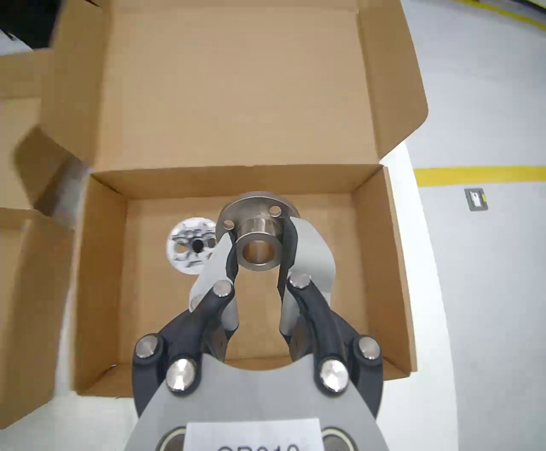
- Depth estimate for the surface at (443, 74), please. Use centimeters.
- ~108.9 cm
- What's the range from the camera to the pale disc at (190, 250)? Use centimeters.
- ~20.4 cm
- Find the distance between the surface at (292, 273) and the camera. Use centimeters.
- ~8.7 cm
